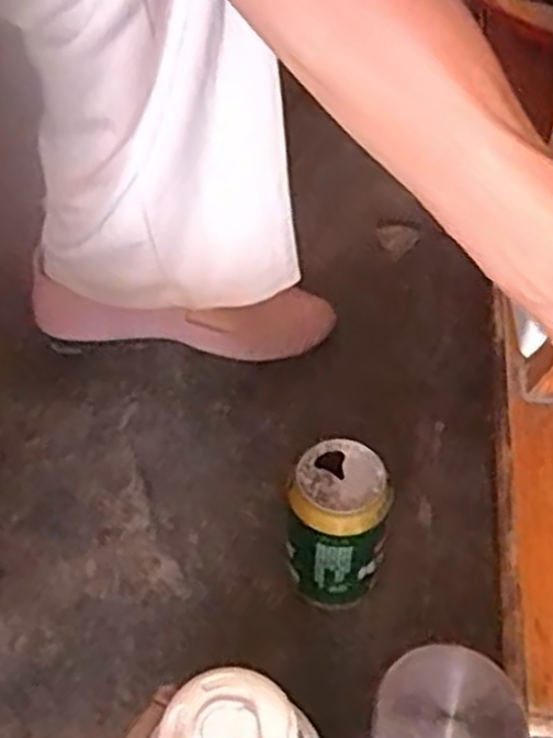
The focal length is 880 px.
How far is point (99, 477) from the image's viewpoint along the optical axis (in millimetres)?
659

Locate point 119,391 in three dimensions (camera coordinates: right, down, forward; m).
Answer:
(-0.128, 0.018, 0.724)

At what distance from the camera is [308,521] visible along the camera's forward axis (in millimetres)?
520

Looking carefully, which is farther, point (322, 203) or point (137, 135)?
point (322, 203)

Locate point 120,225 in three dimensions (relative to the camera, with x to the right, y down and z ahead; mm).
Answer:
(-107, -99, 610)

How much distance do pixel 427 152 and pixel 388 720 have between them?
23.4 cm

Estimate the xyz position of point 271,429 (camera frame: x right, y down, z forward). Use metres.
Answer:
(-0.004, 0.048, 0.696)

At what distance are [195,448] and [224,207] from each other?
191 millimetres

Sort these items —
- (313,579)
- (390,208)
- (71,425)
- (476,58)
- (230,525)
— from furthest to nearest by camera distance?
(390,208)
(71,425)
(230,525)
(313,579)
(476,58)

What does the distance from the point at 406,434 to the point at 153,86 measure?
0.332 meters

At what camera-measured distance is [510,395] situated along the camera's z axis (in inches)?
22.15

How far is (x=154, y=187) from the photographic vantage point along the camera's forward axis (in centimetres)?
57.5

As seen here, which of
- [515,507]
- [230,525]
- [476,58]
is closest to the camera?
[476,58]

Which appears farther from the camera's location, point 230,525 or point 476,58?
point 230,525

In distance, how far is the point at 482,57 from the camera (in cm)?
35.5

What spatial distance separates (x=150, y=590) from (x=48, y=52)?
13.68 inches

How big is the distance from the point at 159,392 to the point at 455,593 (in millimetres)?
284

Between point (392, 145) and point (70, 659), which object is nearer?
point (392, 145)

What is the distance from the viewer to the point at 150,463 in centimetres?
66.5

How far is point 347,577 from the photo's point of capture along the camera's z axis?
0.545m

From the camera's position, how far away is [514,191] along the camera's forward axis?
0.362 meters

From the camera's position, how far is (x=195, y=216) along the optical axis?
59.7 centimetres

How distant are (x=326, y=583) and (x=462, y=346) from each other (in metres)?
0.270
